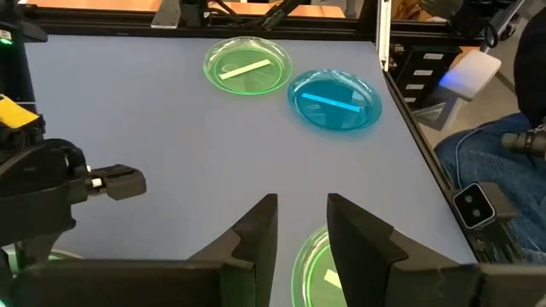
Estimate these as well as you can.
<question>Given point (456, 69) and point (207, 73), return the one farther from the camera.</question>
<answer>point (456, 69)</answer>
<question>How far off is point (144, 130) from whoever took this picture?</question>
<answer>401 mm</answer>
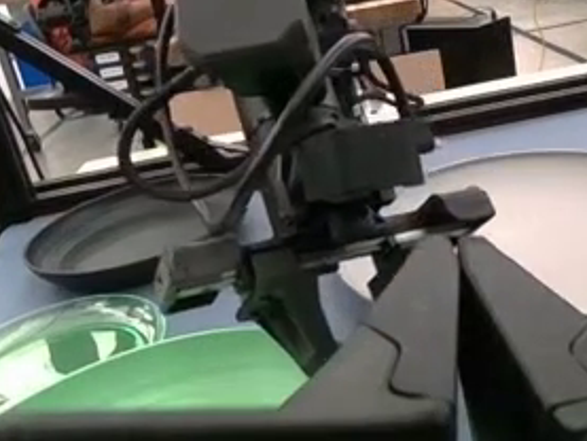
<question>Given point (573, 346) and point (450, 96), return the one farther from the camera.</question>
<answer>point (450, 96)</answer>
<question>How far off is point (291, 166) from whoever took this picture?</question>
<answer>324 mm</answer>
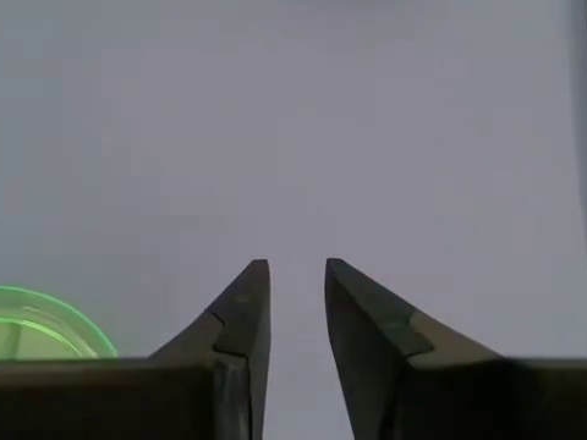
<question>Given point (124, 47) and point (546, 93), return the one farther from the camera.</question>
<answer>point (546, 93)</answer>
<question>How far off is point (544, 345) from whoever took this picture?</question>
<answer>338 mm</answer>
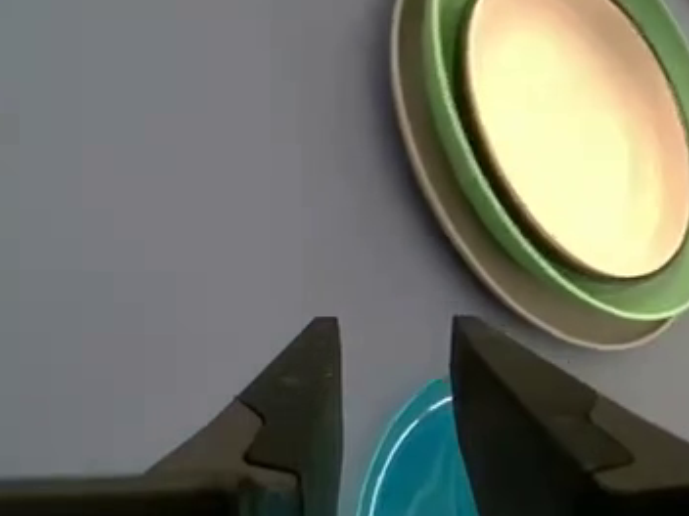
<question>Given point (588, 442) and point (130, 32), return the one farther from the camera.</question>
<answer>point (130, 32)</answer>
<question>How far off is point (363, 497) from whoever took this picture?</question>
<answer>267 mm</answer>
